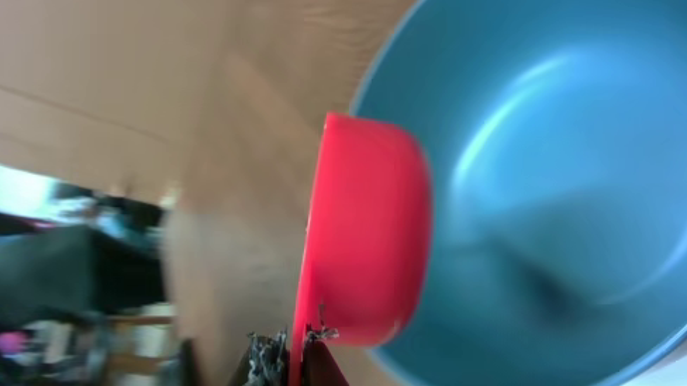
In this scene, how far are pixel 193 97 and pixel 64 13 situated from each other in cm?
27.1

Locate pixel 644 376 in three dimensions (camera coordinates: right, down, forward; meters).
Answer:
(0.109, 0.067, 0.176)

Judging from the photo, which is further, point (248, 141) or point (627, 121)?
point (248, 141)

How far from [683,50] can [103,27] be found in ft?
2.827

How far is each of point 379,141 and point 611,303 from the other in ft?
0.404

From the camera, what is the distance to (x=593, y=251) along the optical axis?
19.0cm

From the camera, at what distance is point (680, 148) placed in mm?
173

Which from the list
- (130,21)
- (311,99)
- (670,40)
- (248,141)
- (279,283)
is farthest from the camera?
(130,21)

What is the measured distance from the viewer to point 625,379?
11.4 centimetres

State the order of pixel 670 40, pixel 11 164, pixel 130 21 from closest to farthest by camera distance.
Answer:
1. pixel 670 40
2. pixel 130 21
3. pixel 11 164

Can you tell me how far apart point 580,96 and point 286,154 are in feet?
1.235

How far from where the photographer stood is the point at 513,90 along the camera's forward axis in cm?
23.1

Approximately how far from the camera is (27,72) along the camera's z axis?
0.773 m

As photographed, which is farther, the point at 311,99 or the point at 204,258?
the point at 204,258

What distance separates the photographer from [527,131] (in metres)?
0.222

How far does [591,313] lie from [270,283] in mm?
354

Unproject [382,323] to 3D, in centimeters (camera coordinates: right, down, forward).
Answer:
(0.9, 3.1, 11.0)

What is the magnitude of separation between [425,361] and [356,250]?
92 millimetres

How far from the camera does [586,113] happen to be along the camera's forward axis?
201 mm

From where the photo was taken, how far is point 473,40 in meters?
0.218

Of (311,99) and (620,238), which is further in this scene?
(311,99)

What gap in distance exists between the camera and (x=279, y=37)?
0.664m

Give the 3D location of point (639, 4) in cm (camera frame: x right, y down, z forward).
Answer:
(10.2, -6.5, 16.8)
